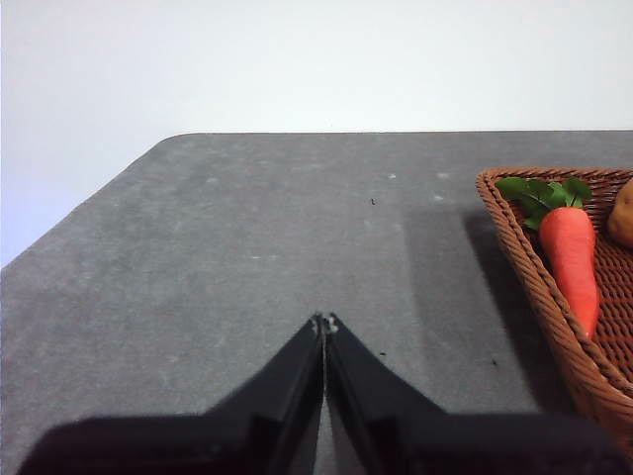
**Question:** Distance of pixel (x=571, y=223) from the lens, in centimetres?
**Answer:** From the lens, pixel (x=571, y=223) is about 35.6 cm away.

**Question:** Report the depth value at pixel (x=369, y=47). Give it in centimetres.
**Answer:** From the viewpoint of this photo, pixel (x=369, y=47) is 68.1 cm away.

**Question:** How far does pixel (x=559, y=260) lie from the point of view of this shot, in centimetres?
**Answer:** From the lens, pixel (x=559, y=260) is about 33.0 cm away.

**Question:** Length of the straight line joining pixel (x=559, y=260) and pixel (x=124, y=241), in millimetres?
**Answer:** Taking depth into account, pixel (x=559, y=260) and pixel (x=124, y=241) are 384 mm apart.

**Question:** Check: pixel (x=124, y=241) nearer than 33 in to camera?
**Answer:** yes

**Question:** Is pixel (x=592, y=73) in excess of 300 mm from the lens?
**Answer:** yes

